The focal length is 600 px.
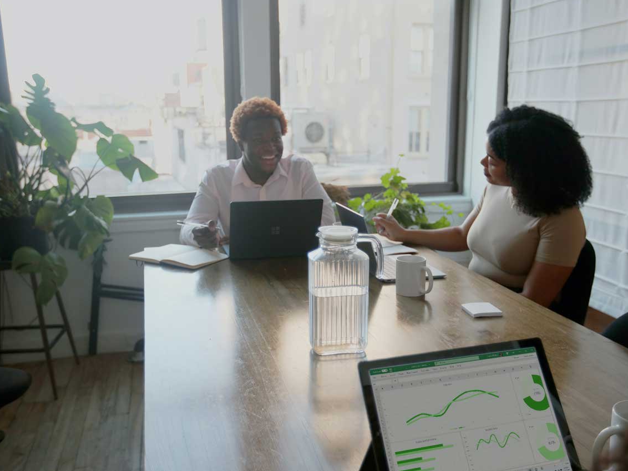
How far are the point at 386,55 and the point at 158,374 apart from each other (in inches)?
119

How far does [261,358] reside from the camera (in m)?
1.32

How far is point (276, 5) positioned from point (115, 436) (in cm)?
245

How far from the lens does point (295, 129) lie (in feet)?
12.1

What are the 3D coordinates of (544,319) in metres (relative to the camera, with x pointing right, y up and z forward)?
(0.59, -0.22, 1.55)

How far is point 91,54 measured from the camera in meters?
3.29

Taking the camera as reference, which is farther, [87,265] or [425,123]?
[425,123]

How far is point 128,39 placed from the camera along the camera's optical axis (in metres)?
3.33

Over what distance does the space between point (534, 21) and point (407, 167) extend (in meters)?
1.15

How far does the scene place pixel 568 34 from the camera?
10.1 ft

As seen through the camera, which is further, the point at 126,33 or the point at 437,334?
the point at 126,33

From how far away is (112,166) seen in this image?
301 cm

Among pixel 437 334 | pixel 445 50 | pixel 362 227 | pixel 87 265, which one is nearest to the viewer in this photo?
pixel 437 334

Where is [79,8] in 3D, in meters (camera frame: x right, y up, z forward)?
(-1.26, 1.22, 3.24)

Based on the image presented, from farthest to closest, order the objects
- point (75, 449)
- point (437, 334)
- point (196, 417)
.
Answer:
1. point (75, 449)
2. point (437, 334)
3. point (196, 417)

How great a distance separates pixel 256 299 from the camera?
68.7 inches

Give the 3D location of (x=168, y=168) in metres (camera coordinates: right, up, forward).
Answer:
(-0.85, 0.39, 3.53)

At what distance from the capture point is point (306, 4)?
358 cm

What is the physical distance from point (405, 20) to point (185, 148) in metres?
1.60

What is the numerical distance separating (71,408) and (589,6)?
3.09 meters

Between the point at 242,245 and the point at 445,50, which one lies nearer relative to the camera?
the point at 242,245

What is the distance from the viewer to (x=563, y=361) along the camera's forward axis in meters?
1.28

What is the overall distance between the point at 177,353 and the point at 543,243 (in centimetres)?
123
